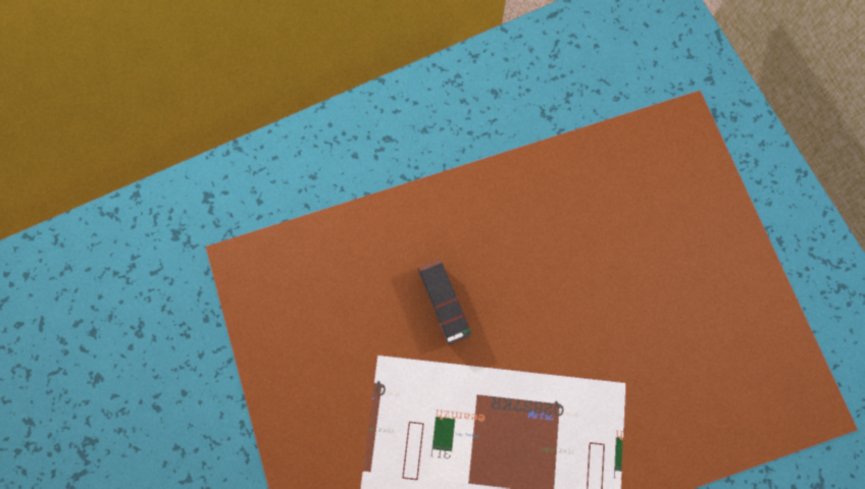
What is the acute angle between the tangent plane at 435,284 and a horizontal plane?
around 0°

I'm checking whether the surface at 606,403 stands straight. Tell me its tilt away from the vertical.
around 90°

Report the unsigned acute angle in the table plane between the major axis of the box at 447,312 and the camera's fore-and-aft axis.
around 20°

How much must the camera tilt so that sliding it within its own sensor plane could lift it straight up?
around 76°

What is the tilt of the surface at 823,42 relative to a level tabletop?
around 90°

